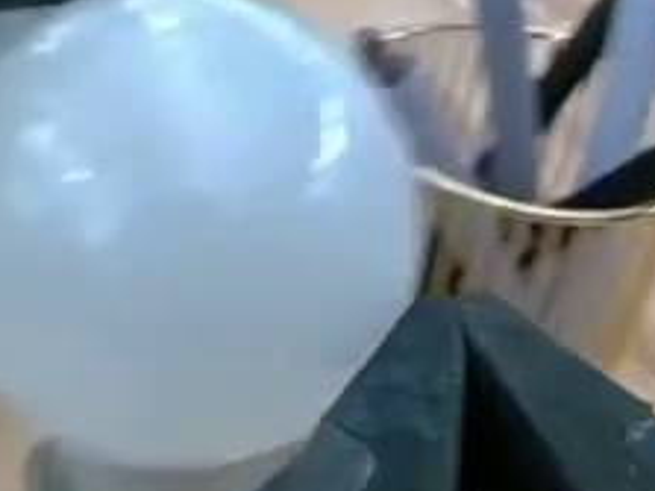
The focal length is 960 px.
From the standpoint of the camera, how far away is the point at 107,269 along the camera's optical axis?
0.113 meters

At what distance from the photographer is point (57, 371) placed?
115 millimetres

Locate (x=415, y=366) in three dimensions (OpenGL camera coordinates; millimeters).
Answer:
(8, -11, -87)

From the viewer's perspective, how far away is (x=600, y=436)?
7.2 cm

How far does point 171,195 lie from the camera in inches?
4.49

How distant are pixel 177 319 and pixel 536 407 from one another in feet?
0.165

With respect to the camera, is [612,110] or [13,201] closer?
[13,201]

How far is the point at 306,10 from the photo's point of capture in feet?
1.466

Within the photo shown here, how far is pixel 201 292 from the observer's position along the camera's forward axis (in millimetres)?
114

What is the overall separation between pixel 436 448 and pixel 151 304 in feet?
0.169

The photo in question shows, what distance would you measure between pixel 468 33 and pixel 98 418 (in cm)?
15.0

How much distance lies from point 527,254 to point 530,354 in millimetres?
103

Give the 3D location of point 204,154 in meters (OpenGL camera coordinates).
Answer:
(-0.015, 0.011, -0.116)

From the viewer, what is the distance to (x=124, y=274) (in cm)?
11.3

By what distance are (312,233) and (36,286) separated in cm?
3.3

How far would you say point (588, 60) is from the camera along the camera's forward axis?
0.222m

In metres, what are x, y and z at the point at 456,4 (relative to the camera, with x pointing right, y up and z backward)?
(0.065, 0.120, -0.470)

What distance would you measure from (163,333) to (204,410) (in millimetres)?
11

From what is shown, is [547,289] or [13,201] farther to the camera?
[547,289]

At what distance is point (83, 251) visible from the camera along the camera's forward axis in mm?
113
